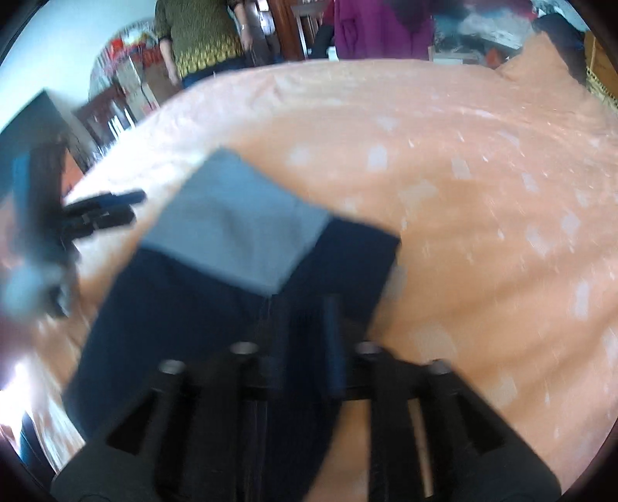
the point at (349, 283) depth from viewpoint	153mm
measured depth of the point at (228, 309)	154mm
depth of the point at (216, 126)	461mm
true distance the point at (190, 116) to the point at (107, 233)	479mm
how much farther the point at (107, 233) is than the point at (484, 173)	104mm
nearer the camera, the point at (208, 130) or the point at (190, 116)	The point at (208, 130)
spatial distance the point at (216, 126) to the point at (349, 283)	482mm
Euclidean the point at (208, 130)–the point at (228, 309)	463mm
